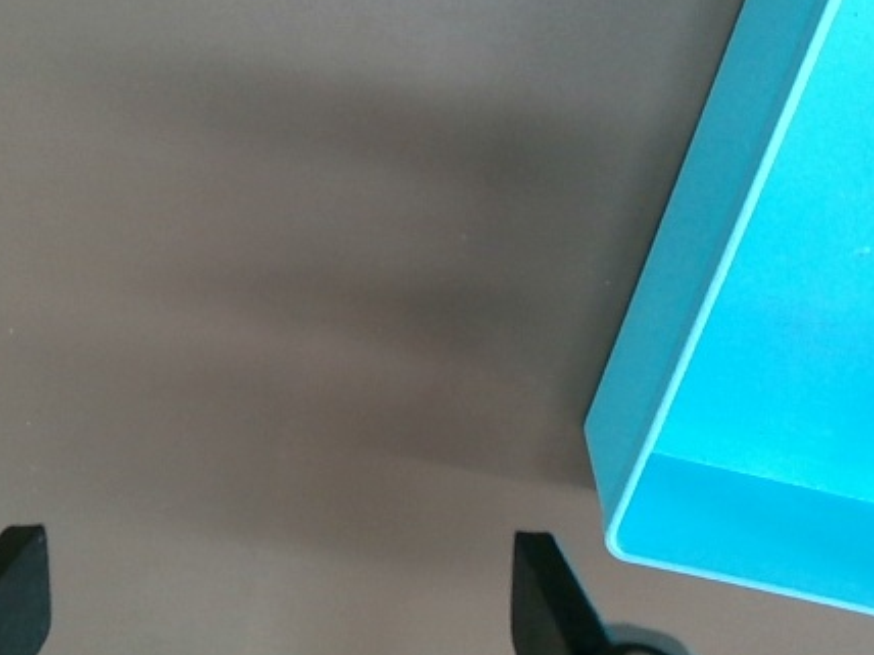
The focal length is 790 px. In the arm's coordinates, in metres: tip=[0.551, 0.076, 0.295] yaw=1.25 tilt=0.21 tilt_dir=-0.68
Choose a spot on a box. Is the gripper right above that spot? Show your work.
Box: at (787, 429)
Where the gripper would land: (352, 207)
Error right in the picture: about 0.262 m
Error up in the picture: about -0.137 m
Picture right, in the arm's axes = (cos(yaw), sin(yaw)) = (cos(1.25), sin(1.25)) = (0.315, 0.949)
Picture up, in the arm's axes = (-sin(yaw), cos(yaw)) = (-0.949, 0.315)
Move = error right * picture right + error up * picture up = 0.262 * (0.315, 0.949) + (-0.137) * (-0.949, 0.315) = (0.213, 0.205) m
New position = tip + move = (0.551, 0.076) + (0.213, 0.205) = (0.764, 0.281) m
Length of the move = sqrt(0.213^2 + 0.205^2) = 0.296 m
Lined up (within 0.02 m)? 0.296 >= 0.02, so no
